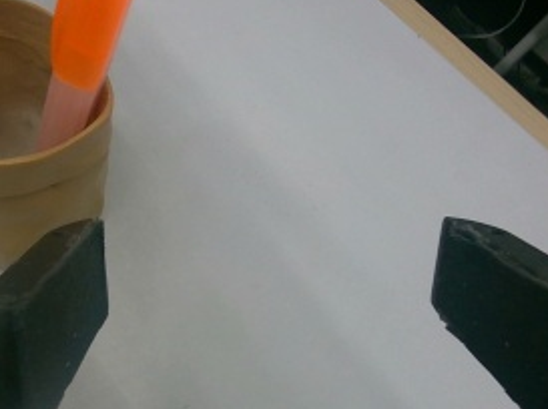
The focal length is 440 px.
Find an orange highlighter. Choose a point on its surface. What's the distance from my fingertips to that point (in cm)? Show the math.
Where the fingertips would meet: at (264, 241), depth ~ 11.2 cm
Orange highlighter: at (79, 53), depth ~ 12.4 cm
Ahead = object depth - fingertip depth = 12.4 - 11.2 = 1.2 cm
Right of the fingertips ~ -5.2 cm
Down from the fingertips ~ -5.3 cm
Distance = sqrt(ahead**2 + right**2 + down**2) = sqrt(1.2**2 + (-5.2)**2 + (-5.3)**2) = 7.5 cm
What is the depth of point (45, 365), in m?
0.072
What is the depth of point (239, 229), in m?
0.231
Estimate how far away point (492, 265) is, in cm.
7.8
